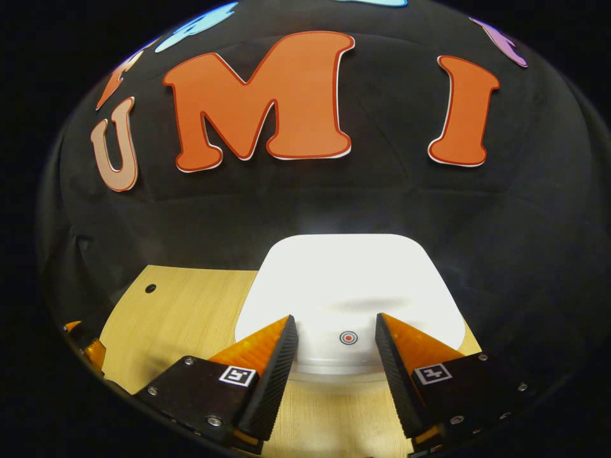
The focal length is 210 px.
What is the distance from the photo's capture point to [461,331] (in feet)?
0.380

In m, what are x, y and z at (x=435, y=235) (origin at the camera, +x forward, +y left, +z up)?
(0.482, -0.354, -0.017)

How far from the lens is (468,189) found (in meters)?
0.367

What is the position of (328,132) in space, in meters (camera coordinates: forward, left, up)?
(0.317, -0.035, 0.189)

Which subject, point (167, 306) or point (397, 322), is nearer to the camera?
point (397, 322)

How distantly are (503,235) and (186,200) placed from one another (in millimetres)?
868

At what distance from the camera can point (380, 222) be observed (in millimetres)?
464

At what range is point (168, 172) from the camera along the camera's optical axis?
0.379 meters

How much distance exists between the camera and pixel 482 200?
38.0 cm

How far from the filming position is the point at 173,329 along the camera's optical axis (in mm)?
419

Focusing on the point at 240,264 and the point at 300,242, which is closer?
the point at 300,242

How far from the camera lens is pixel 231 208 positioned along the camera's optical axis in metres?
0.457

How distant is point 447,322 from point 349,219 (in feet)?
1.160

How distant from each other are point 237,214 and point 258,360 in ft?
1.382

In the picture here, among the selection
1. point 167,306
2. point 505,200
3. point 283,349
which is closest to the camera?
point 283,349

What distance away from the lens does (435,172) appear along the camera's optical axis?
35.2 cm

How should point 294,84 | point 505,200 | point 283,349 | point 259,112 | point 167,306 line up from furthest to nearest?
1. point 167,306
2. point 505,200
3. point 259,112
4. point 294,84
5. point 283,349

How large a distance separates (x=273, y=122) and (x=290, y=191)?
0.536ft

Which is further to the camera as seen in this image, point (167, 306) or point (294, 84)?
point (167, 306)

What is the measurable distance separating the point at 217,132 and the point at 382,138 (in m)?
0.302

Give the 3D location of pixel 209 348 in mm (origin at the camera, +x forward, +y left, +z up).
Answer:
(375, 246, -320)

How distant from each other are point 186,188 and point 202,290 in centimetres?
36.1

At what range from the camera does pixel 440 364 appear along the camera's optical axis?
0.057 meters
